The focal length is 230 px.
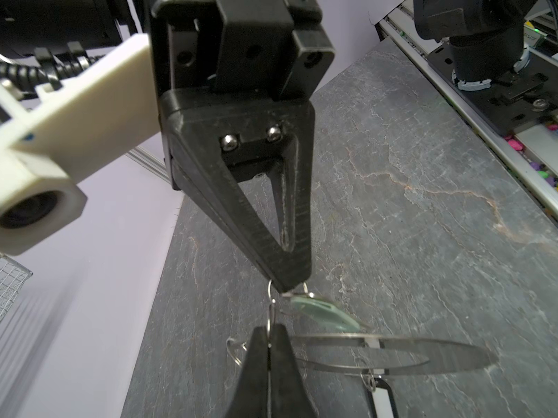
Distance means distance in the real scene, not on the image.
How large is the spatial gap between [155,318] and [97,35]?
574mm

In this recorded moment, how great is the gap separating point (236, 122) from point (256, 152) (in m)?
0.017

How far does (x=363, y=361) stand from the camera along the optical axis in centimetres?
25.2

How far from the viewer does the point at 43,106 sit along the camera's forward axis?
72mm

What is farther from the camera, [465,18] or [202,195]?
[465,18]

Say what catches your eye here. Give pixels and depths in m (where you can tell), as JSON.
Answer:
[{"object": "black tag", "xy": [383, 396], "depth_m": 0.226}, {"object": "keyring", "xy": [451, 356]}, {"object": "pale greenish tag", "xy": [321, 311]}]

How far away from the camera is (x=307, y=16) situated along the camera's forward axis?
0.090m

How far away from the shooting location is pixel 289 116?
10.6 cm

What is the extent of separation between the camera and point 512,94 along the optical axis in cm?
27.2

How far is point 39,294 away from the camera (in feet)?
1.487

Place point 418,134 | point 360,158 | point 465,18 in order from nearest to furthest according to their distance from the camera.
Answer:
point 465,18, point 418,134, point 360,158

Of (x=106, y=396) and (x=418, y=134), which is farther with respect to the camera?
(x=106, y=396)

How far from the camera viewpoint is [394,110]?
0.388 meters

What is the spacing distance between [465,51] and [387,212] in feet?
0.628

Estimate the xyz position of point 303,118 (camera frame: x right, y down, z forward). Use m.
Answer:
(0.011, -0.040, 0.110)

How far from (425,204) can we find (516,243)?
82 mm

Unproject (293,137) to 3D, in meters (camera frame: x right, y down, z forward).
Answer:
(0.006, -0.031, 0.109)

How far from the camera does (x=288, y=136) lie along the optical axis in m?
0.107
